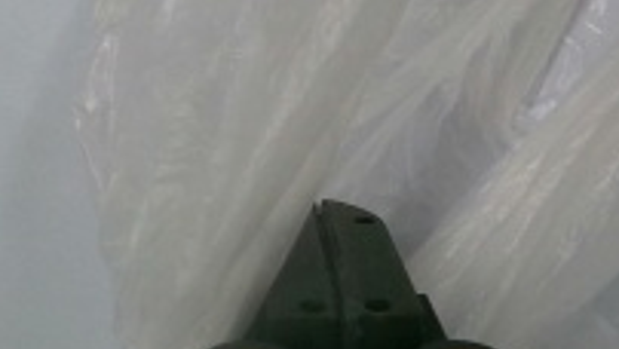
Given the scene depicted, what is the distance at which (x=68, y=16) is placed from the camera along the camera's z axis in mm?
140

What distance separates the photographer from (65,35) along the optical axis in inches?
5.49

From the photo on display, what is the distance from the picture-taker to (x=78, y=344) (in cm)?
12.0

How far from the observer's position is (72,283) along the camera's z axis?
124 mm

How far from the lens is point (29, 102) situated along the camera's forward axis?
0.137 m

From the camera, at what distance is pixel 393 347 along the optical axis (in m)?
0.079

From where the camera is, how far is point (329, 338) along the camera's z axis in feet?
0.261

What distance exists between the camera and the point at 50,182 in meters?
0.131
